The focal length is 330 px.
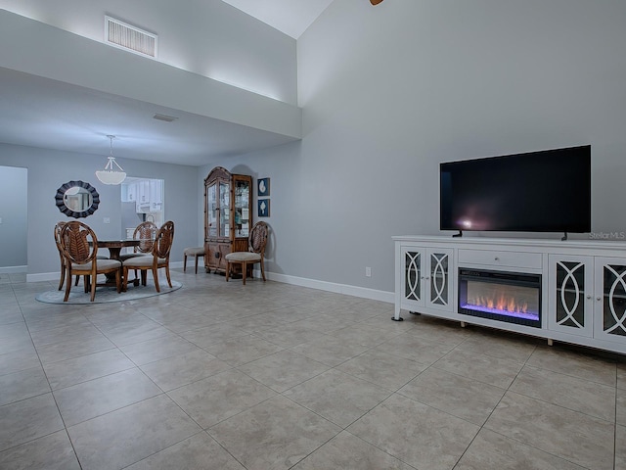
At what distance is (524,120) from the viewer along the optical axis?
10.2ft

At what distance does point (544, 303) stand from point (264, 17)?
5.15 meters

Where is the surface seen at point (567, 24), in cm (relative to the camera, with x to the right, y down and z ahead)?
(220, -181, 287)

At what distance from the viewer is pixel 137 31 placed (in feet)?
12.2

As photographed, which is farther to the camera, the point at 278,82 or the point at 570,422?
the point at 278,82

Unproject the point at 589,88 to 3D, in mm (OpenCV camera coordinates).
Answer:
(2320, -1228, 2795)

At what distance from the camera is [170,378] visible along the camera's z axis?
2.13 m

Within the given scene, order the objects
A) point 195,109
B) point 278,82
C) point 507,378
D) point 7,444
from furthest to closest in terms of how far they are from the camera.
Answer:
point 278,82 → point 195,109 → point 507,378 → point 7,444

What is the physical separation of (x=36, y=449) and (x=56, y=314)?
270 cm

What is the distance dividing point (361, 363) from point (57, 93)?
12.4 ft

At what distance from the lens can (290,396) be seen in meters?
1.91

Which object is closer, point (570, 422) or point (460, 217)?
point (570, 422)

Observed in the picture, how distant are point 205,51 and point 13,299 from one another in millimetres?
4099

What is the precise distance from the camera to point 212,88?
4105 millimetres

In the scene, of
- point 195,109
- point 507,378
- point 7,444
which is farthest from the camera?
point 195,109

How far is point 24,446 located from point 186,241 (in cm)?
647

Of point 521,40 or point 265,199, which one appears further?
point 265,199

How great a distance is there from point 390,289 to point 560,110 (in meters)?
2.45

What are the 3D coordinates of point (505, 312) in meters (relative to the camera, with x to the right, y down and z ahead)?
(1.62, 0.65, 2.80)

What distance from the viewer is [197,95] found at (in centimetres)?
395

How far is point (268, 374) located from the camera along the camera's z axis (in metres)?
2.18

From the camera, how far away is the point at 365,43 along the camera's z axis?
173 inches

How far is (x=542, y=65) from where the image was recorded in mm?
3006
